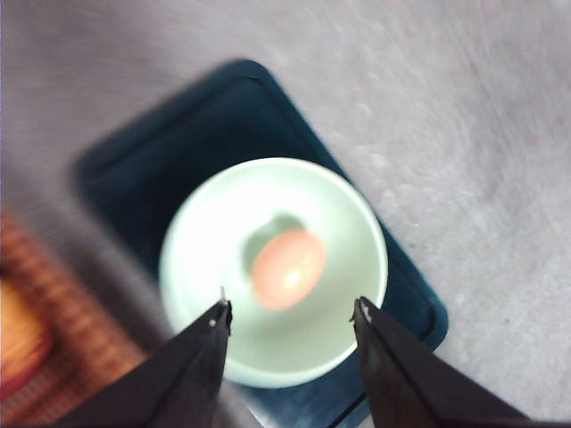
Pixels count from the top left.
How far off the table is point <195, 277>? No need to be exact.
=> It's 35 mm up.
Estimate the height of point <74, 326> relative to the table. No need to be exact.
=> Its height is 63 mm.
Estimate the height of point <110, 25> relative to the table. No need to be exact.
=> It's 0 mm up.
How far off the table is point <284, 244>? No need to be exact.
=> It's 16 mm up.
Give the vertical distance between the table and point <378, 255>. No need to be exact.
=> Its height is 57 mm.
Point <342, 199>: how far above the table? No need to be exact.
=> It's 53 mm up.
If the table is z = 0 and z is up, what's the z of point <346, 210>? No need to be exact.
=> Its height is 49 mm.
